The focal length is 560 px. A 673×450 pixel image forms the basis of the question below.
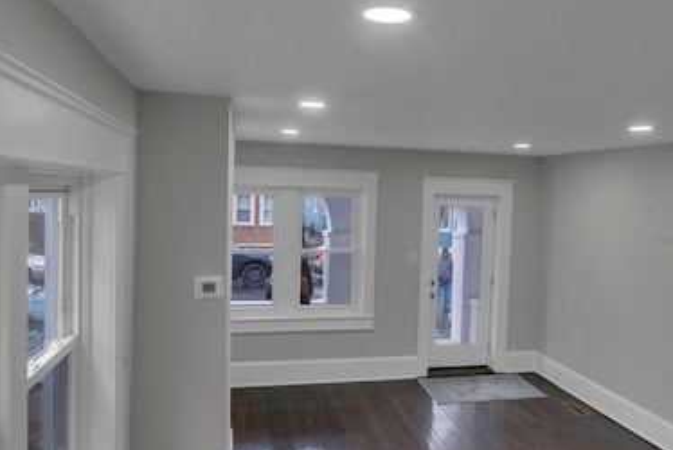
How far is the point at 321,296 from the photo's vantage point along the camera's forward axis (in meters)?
5.64

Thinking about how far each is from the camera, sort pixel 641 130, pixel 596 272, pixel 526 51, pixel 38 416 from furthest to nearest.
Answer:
pixel 596 272
pixel 641 130
pixel 38 416
pixel 526 51

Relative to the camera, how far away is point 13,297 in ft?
4.68

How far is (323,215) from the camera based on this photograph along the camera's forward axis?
221 inches

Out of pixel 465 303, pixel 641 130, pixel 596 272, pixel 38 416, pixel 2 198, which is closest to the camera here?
pixel 2 198

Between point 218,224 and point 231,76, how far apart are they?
764 millimetres

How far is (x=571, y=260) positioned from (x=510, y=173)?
1078 mm

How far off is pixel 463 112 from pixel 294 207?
8.92 feet

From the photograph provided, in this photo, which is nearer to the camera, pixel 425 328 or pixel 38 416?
pixel 38 416

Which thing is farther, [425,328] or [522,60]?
[425,328]

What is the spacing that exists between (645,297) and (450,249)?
213 centimetres

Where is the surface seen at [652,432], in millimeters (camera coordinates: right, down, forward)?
(2423, 1592, 4163)

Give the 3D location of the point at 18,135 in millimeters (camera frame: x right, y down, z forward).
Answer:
(-637, -180, 1183)

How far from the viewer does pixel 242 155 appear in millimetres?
5205

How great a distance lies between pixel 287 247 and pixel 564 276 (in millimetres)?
2737

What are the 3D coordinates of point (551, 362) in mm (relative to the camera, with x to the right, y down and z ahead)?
(2209, 1408, 5629)

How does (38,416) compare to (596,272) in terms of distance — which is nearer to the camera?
(38,416)

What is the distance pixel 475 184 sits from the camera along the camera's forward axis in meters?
5.67

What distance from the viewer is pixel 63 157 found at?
4.90ft

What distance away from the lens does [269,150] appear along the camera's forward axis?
5.27 metres

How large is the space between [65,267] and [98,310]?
22 centimetres

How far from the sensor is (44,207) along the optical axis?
199 cm

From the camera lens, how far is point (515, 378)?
5663 millimetres
